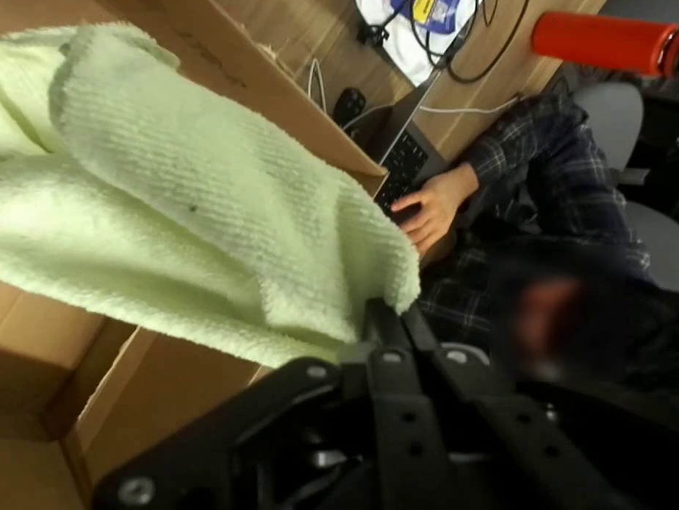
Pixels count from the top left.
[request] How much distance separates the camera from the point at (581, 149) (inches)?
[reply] 39.4
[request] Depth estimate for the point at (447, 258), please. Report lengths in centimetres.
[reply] 107.0
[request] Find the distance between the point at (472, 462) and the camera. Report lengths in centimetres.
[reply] 9.8
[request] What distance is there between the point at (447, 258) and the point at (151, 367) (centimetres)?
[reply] 63.6
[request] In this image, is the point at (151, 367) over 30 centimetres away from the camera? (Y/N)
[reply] Y
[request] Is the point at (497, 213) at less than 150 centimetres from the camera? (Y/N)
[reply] Y
